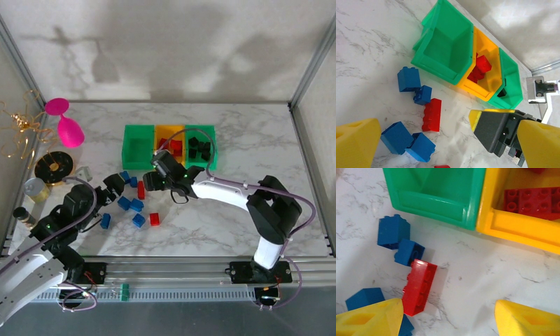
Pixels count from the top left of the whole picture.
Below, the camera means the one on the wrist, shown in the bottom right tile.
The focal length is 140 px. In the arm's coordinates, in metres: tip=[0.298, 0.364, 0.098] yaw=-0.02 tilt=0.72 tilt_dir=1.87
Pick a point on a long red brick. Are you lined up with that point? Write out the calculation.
Long red brick: pixel (419, 287)
Going straight down, the gripper lands at: (466, 297)
Offset right in the picture ~ -0.049 m
Offset up in the picture ~ 0.013 m
Picture right, in the arm's axes = (cos(yaw), sin(yaw)) = (cos(-0.02), sin(-0.02)) = (1.000, -0.020)
Picture up, in the arm's axes = (-sin(yaw), cos(yaw)) = (0.020, 1.000)
Move = offset right * picture right + offset up * picture up = -0.049 * (1.000, -0.020) + 0.013 * (0.020, 1.000) = (-0.049, 0.014) m
New position = tip + move = (0.298, 0.364) + (-0.049, 0.014) = (0.249, 0.378) m
Length of the move = sqrt((-0.049)**2 + 0.014**2) = 0.051 m
Lined up (within 0.02 m)? 0.051 >= 0.02, so no
